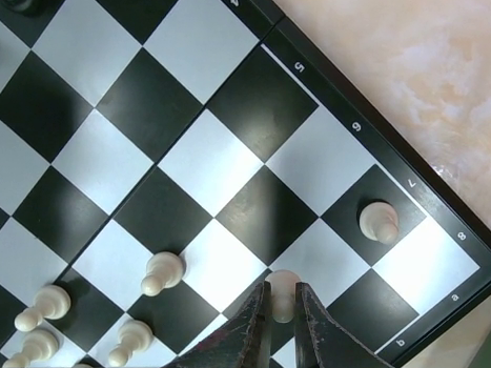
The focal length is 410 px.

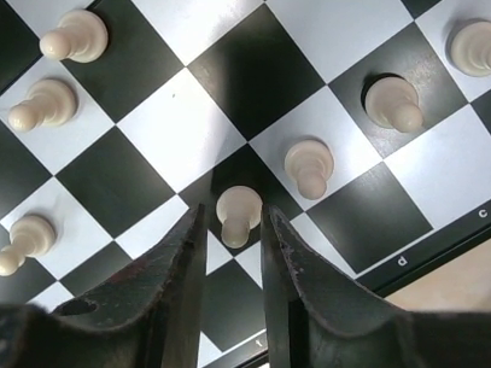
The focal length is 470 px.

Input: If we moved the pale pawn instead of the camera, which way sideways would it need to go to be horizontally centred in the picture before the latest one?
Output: Right
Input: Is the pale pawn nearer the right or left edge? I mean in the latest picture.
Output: Left
